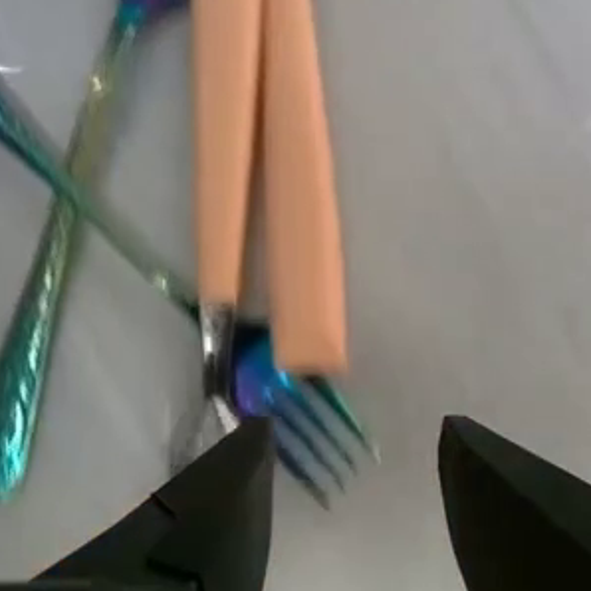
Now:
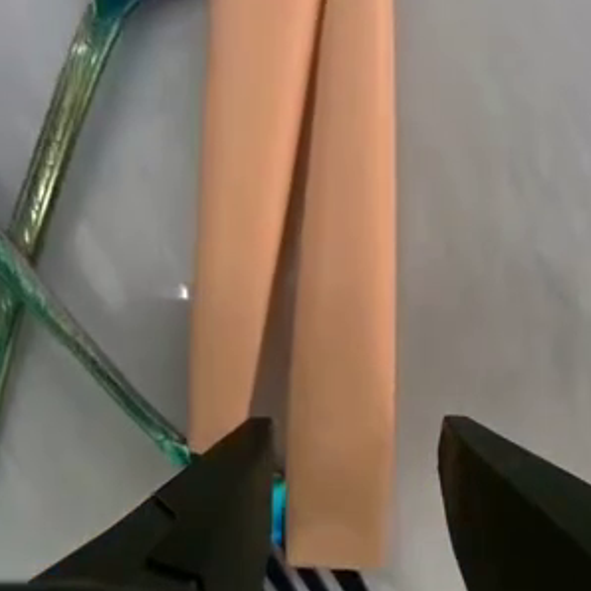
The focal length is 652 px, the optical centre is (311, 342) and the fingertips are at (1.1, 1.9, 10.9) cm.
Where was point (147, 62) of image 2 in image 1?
[156, 51]
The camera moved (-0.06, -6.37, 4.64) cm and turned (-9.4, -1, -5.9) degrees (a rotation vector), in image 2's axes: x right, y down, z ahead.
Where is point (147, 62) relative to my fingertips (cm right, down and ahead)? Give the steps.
Same point in image 1: (156, 51)
Lens distortion: small
Without the rotation = (156, 51) rotated by (9.4, 1, 5.9) degrees = (193, -103)
Disparity in y = -103 - 62 = -165 px
Pixels from centre = -103 - 342 = -445 px
Depth = (focal length * move down - pixels from centre * move ahead) / disparity = (652 * (-6.37) - (-445) * 4.64) / (-165) = (-4153.24 - (-2064.8)) / (-165) = -2088.44 / (-165) = 12.7 cm
Right of the camera = (x - centre x) * depth / focal length = (147 - 311) * 12.7 / 652 = -3.2 cm
Down from the camera = (y - centre y) * depth / focal length = (62 - 342) * 12.7 / 652 = -5.5 cm
Offset = (right, down, depth) - fingertips = (-3.2, -5.5, 12.7) - (1.1, 1.9, 10.9) = (-4.3, -7.4, 1.8) cm
Between the fingers? no
